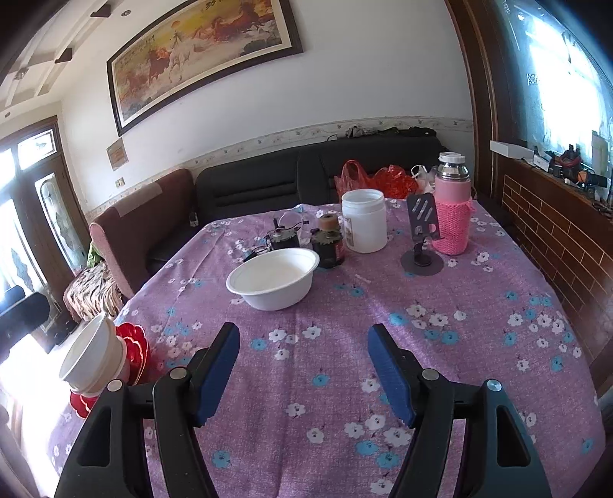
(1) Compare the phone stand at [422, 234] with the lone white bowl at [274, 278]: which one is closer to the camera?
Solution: The phone stand is in front.
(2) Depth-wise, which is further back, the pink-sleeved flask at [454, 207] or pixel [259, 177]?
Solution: Pixel [259, 177], I'd say.
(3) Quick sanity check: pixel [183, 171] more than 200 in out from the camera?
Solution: nope
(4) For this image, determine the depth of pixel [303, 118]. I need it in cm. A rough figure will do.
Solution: Roughly 145 cm from the viewpoint.
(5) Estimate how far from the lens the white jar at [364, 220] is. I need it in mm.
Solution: Roughly 415 mm.
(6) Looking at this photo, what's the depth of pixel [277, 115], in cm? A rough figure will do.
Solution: That's 146 cm.
